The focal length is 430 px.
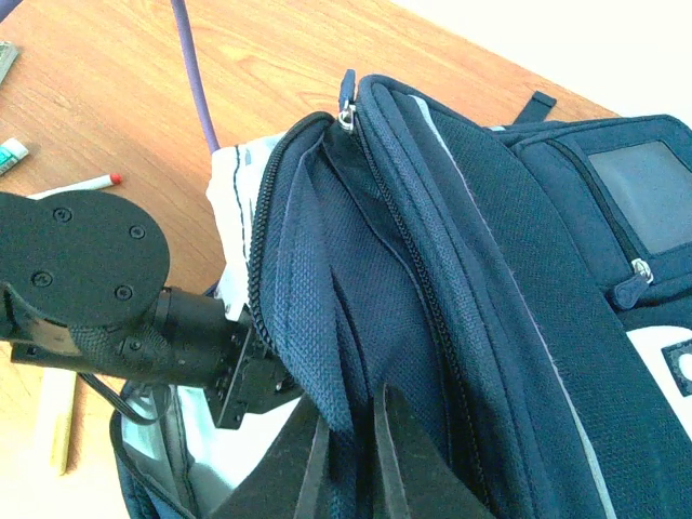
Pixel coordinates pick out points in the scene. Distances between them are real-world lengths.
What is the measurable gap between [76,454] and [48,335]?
0.198m

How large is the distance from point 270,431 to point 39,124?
42.5cm

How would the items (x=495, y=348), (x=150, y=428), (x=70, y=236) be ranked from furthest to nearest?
(x=150, y=428) → (x=70, y=236) → (x=495, y=348)

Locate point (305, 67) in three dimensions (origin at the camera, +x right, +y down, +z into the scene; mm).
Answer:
(-49, -229, 504)

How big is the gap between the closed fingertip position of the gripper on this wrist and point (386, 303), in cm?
3.1

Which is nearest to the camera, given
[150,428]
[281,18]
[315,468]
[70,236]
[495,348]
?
[315,468]

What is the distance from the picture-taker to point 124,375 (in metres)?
0.229

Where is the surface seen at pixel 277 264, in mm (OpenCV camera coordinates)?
(-15, 1, 94)

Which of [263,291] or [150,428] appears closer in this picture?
[263,291]

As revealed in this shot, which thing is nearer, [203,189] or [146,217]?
[146,217]

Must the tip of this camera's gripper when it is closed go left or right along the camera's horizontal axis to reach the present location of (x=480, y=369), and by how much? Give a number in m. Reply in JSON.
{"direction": "right", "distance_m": 0.034}

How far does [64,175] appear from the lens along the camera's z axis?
43.4 centimetres

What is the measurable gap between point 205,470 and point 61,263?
19.0 centimetres

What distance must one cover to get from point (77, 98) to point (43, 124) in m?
0.047

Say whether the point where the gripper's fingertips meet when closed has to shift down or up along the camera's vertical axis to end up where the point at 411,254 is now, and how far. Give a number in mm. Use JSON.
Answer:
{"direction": "up", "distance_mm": 35}

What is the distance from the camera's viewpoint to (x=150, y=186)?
0.430 m

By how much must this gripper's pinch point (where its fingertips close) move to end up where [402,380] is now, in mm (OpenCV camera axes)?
(13, -4, 10)

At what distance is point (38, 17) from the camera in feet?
1.767

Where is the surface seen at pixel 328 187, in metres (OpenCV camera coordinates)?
(-0.006, -0.021, 0.127)

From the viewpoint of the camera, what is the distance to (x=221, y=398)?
0.243 meters

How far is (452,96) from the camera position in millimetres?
487

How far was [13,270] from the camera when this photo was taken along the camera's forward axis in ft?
0.531

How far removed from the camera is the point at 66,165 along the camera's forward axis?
0.439m

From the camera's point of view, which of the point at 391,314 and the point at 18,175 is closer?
the point at 391,314

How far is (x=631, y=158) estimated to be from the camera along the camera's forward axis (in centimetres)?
29.5

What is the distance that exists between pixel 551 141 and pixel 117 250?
0.889 feet

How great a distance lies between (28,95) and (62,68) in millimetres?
51
